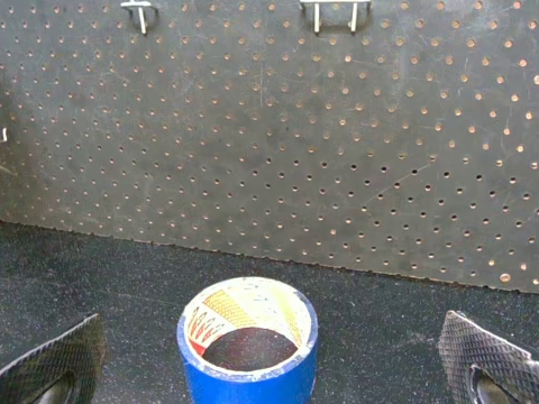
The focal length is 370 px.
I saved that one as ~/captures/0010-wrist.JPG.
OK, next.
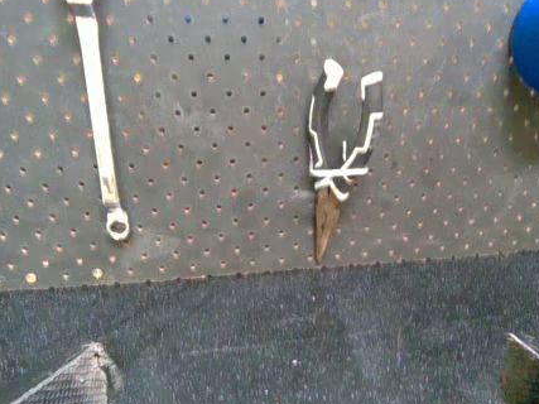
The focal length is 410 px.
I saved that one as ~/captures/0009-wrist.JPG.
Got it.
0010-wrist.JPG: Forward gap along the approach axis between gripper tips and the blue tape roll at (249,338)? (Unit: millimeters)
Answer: 133mm.
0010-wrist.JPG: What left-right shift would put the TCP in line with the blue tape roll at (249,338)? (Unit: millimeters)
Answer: Left: 21mm.
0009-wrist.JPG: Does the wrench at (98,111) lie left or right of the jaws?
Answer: Left.
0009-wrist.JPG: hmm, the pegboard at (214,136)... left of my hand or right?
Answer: Left.
